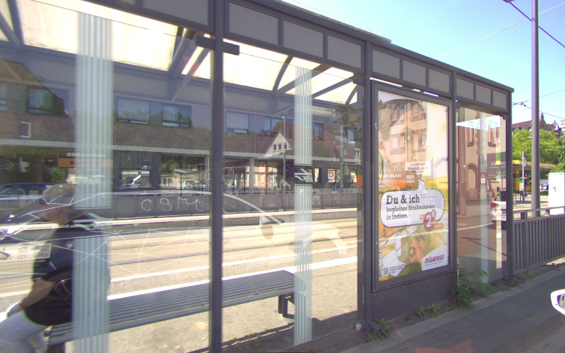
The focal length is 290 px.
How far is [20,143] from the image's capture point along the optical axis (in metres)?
1.41

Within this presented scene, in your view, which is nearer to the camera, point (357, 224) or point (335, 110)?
point (335, 110)

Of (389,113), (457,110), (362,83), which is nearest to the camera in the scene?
(362,83)

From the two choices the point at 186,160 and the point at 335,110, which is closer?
the point at 335,110

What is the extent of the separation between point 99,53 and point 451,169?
344 cm

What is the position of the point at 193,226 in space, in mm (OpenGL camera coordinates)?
(-3240, -1630, -10279)

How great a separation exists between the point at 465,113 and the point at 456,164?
1.36 meters

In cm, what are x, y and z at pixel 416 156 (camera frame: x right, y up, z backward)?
(137, 23, -300)

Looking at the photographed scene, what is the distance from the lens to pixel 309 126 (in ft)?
7.55

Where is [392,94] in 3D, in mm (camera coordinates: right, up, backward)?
(1045, 780, -2811)

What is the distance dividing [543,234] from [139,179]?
21523 millimetres

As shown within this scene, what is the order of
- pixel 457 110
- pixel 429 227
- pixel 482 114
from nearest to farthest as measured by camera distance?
pixel 429 227 < pixel 482 114 < pixel 457 110

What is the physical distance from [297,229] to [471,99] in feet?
22.7

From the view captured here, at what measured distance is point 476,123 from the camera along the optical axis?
368cm

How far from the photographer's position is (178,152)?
2352cm

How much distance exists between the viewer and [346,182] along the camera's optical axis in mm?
29766

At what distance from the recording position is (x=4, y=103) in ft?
4.55

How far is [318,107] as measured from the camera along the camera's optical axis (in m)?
4.53

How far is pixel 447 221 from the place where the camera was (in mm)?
3214

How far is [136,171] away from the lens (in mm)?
20522

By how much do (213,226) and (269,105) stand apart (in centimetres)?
726

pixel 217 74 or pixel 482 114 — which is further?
pixel 482 114

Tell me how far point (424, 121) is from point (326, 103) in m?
1.85
